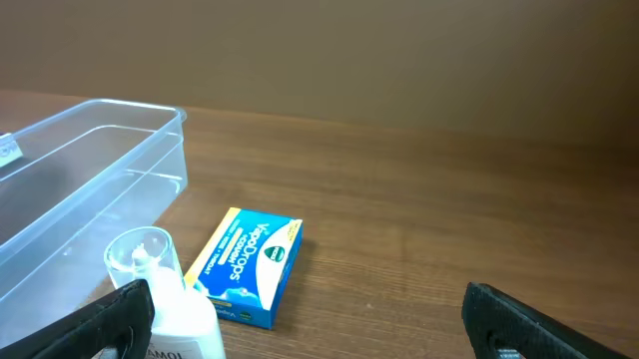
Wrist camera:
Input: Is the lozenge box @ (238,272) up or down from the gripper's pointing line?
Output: down
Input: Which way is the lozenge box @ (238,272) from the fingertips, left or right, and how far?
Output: left 6.8 cm
